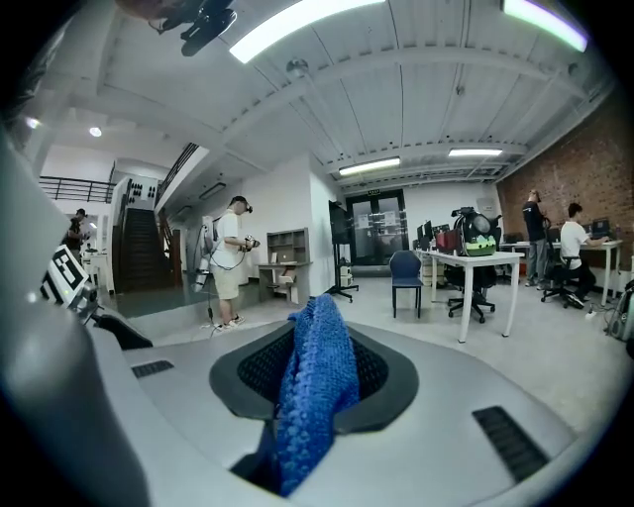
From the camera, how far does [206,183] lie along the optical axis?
333.0cm

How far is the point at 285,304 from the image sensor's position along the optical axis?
249.3cm

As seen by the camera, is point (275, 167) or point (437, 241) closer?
point (437, 241)

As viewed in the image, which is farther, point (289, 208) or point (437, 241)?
point (289, 208)

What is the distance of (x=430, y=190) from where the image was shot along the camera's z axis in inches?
146.16

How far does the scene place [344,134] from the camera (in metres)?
2.27

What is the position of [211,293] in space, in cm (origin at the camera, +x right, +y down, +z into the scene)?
(-179.0, 76.4, 216.6)

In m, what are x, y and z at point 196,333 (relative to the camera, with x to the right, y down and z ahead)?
(-1.482, 1.042, 1.394)

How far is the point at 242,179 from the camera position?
345.9 cm

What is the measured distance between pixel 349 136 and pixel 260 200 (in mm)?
2257

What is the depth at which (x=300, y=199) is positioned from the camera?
269.7cm

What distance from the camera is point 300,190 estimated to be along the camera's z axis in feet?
8.86

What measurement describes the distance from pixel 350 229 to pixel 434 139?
3.51 meters

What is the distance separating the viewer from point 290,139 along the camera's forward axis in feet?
7.63

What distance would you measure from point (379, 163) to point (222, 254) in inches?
117.15

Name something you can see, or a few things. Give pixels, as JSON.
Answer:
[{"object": "cloth", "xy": [315, 386]}]

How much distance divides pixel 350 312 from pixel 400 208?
12.547 feet

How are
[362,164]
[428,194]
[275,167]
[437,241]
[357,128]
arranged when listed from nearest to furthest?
[437,241] → [357,128] → [362,164] → [275,167] → [428,194]
